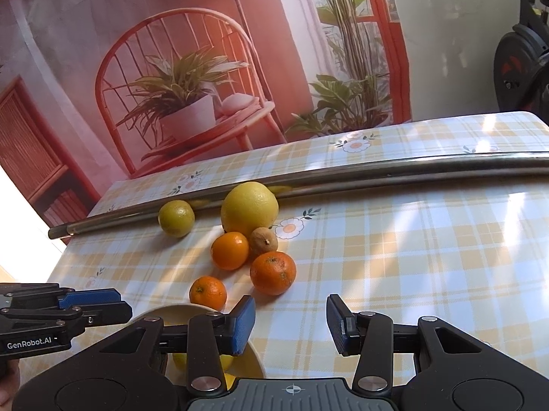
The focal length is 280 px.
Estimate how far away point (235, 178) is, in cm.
40.4
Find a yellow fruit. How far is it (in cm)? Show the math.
Pixel: (249, 208)
Edge pixels: (221, 221), (274, 195)
Span in the image = sqrt((274 - 221)^2 + (221 - 195)^2) = 59 px
True span ≈ 6.0 cm
Depth = focal length * true span / span in the image = 280 * 6.0 / 59 = 28.5 cm
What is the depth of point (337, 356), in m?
0.189
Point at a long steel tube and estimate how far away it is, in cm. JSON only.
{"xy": [421, 169], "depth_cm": 26.1}
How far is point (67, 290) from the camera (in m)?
0.187
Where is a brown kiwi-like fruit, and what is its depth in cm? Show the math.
Pixel: (264, 241)
Edge pixels: (249, 243), (276, 238)
Span in the image = sqrt((276 - 249)^2 + (243 - 238)^2) = 27 px
True span ≈ 2.6 cm
Depth = focal length * true span / span in the image = 280 * 2.6 / 27 = 27.0 cm
